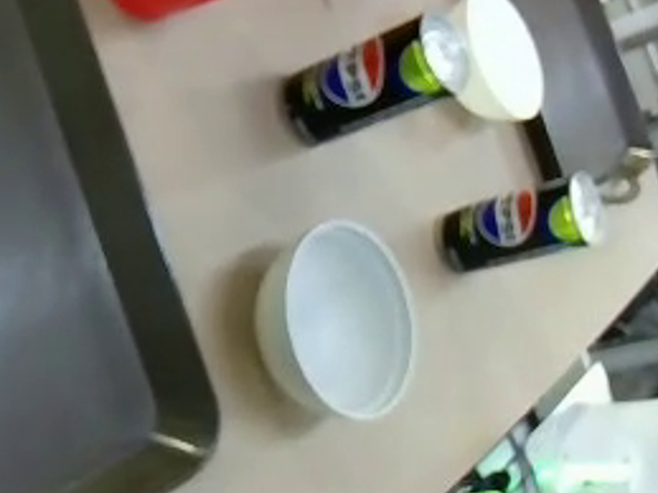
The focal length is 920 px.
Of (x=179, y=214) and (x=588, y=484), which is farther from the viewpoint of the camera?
(x=588, y=484)

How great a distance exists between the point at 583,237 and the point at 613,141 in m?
0.383

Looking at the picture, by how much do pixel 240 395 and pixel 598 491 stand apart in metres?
0.691

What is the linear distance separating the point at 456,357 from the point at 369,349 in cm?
13.5

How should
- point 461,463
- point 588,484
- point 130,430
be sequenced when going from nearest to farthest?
point 130,430 < point 461,463 < point 588,484

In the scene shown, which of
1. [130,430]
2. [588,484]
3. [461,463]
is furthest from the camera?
[588,484]

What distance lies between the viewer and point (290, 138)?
0.589m

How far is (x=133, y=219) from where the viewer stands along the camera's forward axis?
44.8 centimetres

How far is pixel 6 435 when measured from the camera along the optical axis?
394 millimetres

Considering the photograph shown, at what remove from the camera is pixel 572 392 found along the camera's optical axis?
45.55 inches

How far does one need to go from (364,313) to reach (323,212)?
7.4cm

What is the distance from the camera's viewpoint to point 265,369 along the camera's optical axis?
53.1 centimetres

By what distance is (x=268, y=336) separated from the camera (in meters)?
0.513

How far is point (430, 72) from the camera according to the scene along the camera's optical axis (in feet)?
1.782

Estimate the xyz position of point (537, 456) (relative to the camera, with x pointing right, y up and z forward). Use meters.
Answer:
(0.251, -0.245, 1.057)

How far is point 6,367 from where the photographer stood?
1.316 ft

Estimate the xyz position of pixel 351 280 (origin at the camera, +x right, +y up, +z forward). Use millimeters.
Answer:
(15, -21, 575)

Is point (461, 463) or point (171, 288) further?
point (461, 463)

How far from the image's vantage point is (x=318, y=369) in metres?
0.549

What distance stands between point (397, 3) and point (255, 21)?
0.180 m

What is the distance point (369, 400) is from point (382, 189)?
0.566 feet

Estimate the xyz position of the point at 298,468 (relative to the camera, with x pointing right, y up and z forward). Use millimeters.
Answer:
(-15, -132, 539)
